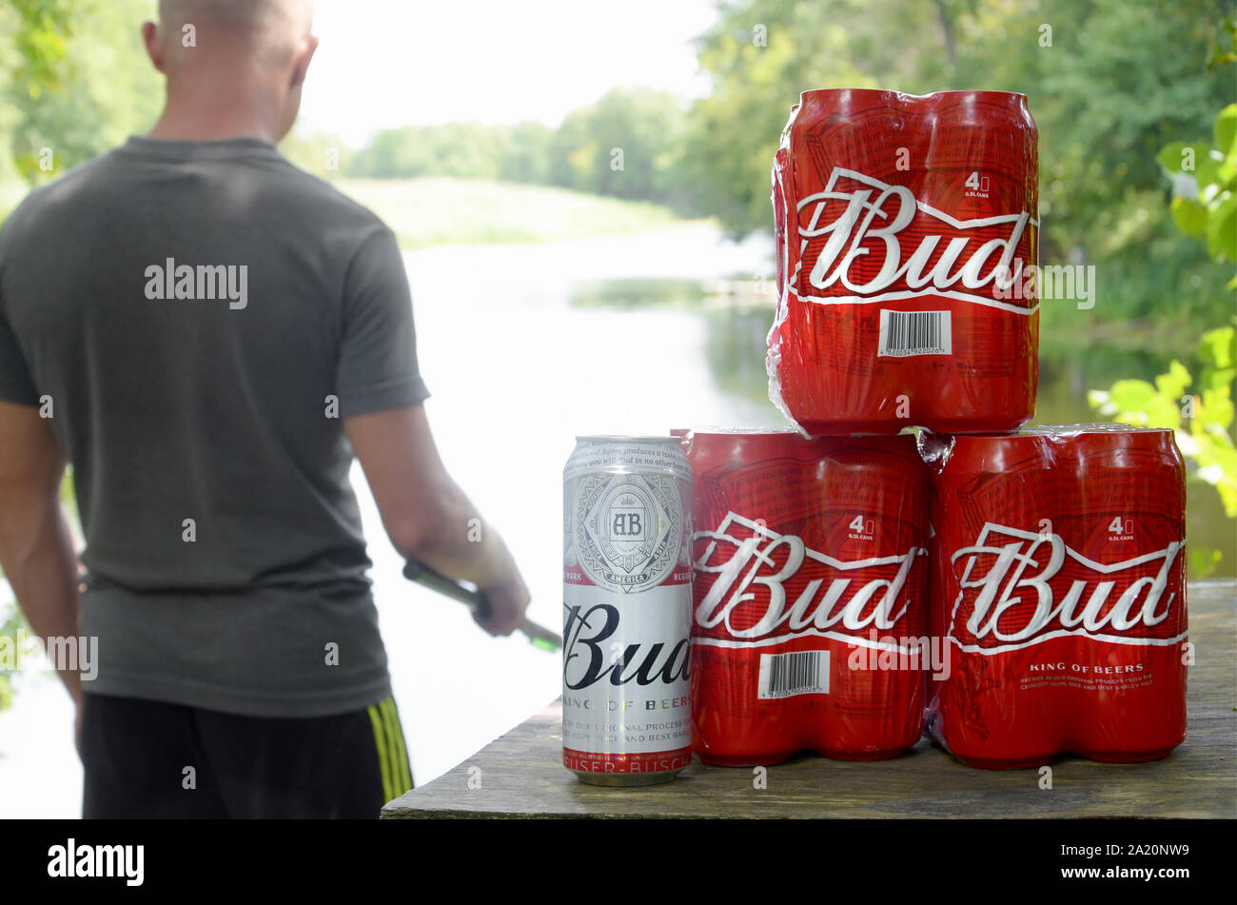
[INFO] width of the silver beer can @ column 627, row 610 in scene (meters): 0.06
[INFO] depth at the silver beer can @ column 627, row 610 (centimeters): 90
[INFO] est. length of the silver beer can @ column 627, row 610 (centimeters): 17
